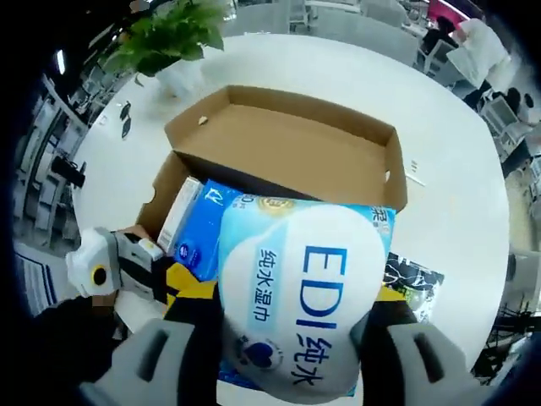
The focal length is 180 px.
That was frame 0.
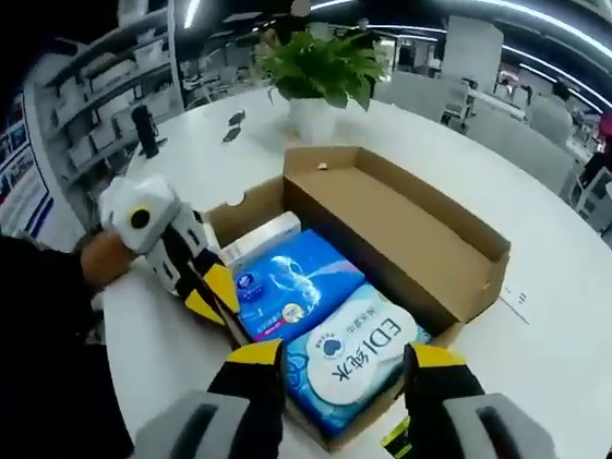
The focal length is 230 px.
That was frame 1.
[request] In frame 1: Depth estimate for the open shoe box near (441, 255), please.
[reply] 23.1 centimetres
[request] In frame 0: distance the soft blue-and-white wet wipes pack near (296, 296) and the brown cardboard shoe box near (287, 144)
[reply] 19.9 centimetres
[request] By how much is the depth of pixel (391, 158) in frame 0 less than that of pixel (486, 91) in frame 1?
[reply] 277.1 centimetres
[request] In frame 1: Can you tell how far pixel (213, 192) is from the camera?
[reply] 48.8 centimetres
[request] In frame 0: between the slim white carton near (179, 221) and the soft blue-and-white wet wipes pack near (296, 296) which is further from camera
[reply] the slim white carton
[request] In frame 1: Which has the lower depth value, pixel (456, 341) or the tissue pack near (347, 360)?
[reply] the tissue pack near (347, 360)
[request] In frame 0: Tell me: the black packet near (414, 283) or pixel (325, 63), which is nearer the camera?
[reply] the black packet near (414, 283)
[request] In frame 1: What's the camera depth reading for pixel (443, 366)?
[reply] 7.4 centimetres
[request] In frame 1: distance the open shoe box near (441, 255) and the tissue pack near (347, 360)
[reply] 15.9 centimetres
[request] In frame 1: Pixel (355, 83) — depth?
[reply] 51.3 centimetres
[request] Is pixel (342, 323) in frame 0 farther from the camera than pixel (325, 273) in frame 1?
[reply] no
